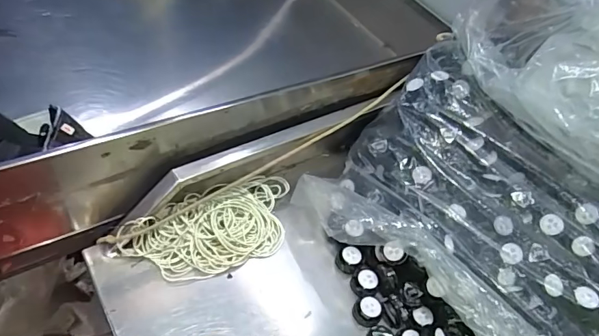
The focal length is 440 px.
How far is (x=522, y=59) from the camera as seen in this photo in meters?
0.424

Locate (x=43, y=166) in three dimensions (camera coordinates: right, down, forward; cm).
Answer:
(-20.4, -0.1, 34.7)

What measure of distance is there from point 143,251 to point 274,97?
0.200 metres

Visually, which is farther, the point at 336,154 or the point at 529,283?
the point at 336,154

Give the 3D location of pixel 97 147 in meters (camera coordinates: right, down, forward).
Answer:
(-0.169, -0.017, 0.366)

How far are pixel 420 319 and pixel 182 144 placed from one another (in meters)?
0.282

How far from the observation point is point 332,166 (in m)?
0.563

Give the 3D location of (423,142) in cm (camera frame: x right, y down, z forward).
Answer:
(12.9, -2.7, 45.5)

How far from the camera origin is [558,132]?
0.406 m

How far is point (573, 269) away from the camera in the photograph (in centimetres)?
40.2

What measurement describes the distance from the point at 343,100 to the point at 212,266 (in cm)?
23.9

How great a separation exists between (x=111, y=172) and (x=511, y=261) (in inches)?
14.87

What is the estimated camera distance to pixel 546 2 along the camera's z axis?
1.309 feet

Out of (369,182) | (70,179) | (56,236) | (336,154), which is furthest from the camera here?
(336,154)

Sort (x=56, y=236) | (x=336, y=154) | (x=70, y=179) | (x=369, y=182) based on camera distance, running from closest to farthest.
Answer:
(x=70, y=179) → (x=56, y=236) → (x=369, y=182) → (x=336, y=154)

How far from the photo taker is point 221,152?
44.0 centimetres

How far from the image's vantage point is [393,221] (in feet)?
1.435

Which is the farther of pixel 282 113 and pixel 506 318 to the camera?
pixel 282 113

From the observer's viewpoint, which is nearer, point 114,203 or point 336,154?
point 114,203

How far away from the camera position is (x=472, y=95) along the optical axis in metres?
0.462

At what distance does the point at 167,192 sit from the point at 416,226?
242 mm

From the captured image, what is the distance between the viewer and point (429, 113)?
461 millimetres

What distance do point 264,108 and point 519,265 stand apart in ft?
0.950
